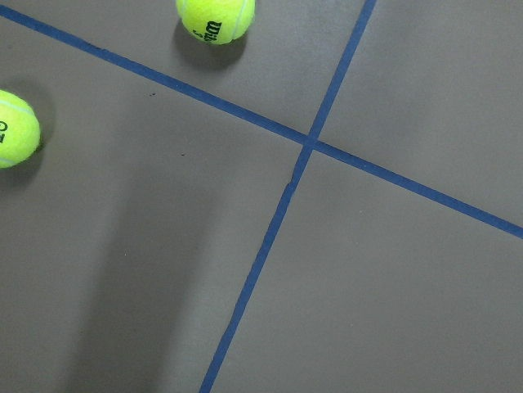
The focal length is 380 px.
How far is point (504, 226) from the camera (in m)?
0.377
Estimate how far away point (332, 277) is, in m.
0.373
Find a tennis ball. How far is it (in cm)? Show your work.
Position in the image: (216, 22)
Endpoints: (182, 22), (251, 22)
Size in the image = 251 - 182 = 69 px
Real size ≈ 5.9 cm
Distance from the camera = focal length · real size / size in the image = 380 · 5.9 / 69 = 32.5 cm
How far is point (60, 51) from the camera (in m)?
0.364
